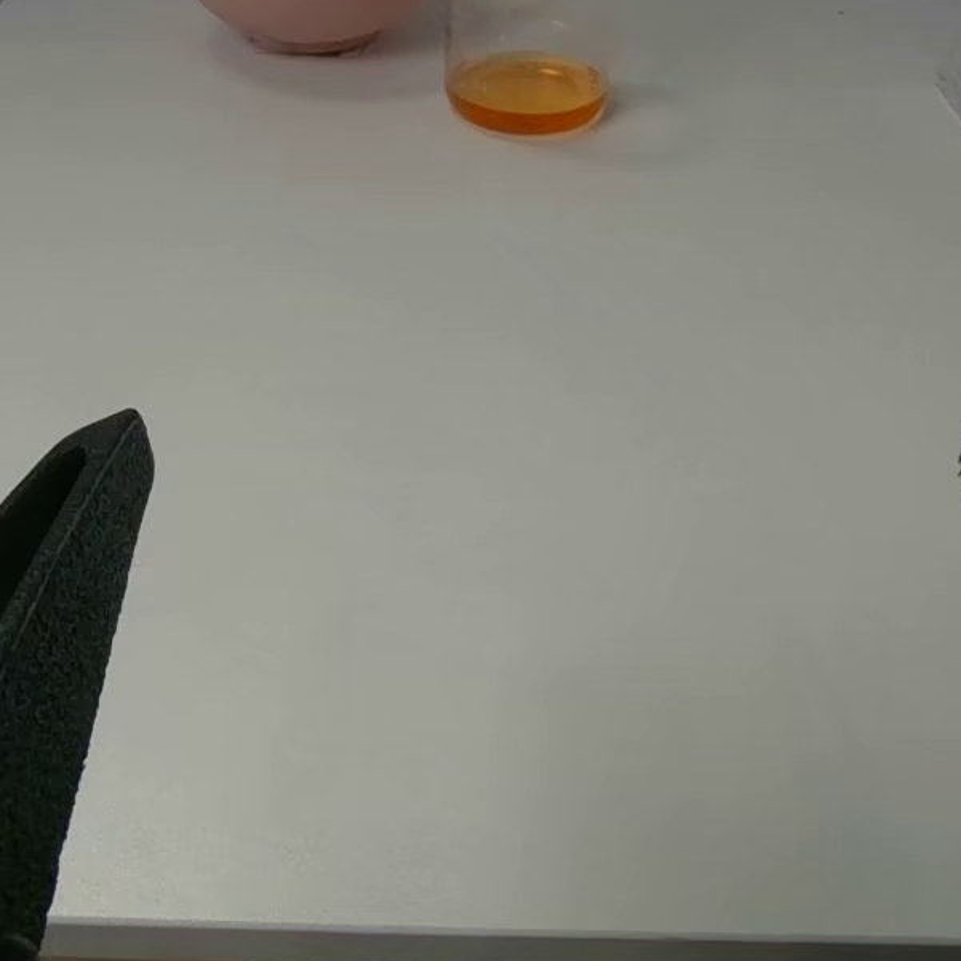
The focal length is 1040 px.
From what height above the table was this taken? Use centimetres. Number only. 21.7
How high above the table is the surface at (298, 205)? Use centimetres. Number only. 0.0
